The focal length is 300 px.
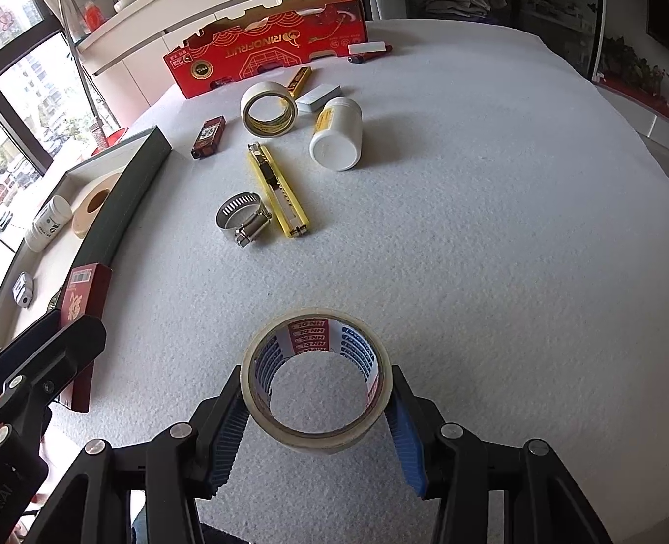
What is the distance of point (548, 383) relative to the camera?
4.48 inches

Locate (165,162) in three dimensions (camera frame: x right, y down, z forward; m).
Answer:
(-0.181, -0.123, 0.277)

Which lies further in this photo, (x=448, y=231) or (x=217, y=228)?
(x=217, y=228)

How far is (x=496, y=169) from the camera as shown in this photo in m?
0.190

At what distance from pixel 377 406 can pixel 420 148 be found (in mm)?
191

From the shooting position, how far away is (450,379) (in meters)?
0.125

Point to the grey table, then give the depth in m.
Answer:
[487,229], 0.165 m

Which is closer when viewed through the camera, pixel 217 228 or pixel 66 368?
pixel 66 368

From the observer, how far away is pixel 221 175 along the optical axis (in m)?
0.236

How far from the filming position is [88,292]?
0.100 m

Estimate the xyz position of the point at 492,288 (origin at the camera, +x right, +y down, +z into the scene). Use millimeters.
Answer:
(84, 8, 145)

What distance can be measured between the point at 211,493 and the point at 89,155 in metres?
1.886

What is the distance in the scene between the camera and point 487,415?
11.3 centimetres

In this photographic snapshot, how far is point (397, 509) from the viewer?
0.318 feet

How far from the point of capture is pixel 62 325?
3.95 inches

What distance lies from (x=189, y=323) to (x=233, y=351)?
0.123ft

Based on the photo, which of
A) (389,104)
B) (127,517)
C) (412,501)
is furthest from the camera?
(389,104)

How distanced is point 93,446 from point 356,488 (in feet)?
0.338
